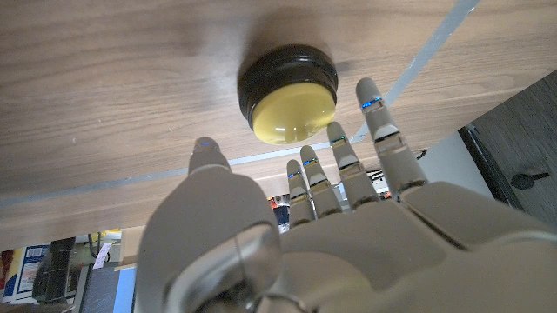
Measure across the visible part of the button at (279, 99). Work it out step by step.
Real size ≈ 7.8 cm
Opposite edges: (245, 118), (335, 69)
Apparent size = √((335 - 245)² + (118 - 69)²) = 102 px
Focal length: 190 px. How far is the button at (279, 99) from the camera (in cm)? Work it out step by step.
Distance from the camera = focal length × real size / apparent size = 190 × 7.8 / 102 = 14.5 cm
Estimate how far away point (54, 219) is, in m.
0.347
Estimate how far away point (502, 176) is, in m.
1.254
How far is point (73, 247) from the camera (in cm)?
55.7
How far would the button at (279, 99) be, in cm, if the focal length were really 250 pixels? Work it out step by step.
Distance from the camera = focal length × real size / apparent size = 250 × 7.8 / 102 = 19.1 cm
